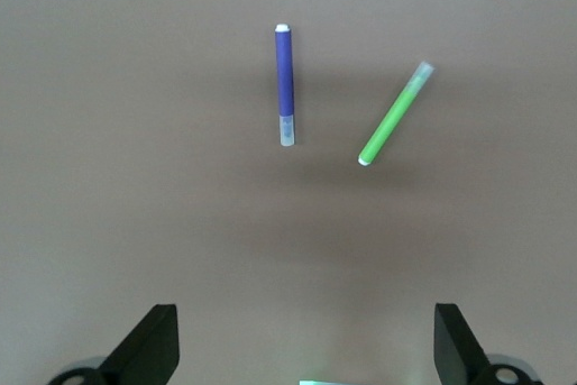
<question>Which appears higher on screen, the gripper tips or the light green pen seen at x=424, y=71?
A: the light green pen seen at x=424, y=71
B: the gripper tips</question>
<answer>A</answer>
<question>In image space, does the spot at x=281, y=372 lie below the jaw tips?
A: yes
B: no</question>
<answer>A</answer>
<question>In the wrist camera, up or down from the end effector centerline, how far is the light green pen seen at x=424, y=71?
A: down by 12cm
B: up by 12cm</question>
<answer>B</answer>
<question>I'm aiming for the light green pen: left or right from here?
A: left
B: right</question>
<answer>B</answer>
